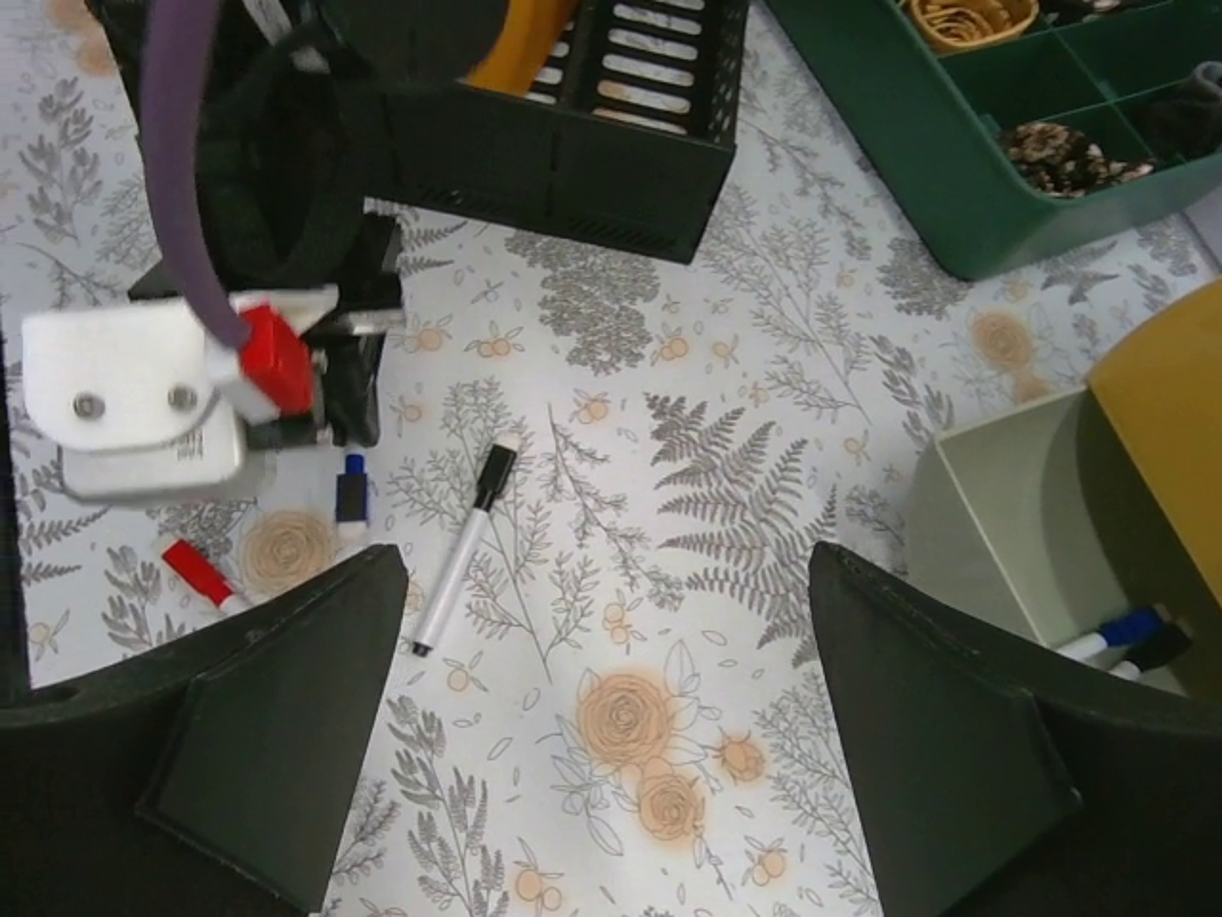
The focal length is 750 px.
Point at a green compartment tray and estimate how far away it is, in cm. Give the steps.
Position in the image: (927, 113)
Edges: (993, 46), (993, 274)
Apparent size = 274 - 46 = 228 px
Physical size ≈ 13.8 cm
Distance from the camera = focal length × physical size / apparent size = 750 × 13.8 / 228 = 45.4 cm
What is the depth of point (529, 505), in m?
0.37
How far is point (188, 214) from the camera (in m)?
0.12
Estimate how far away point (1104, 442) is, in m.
0.35
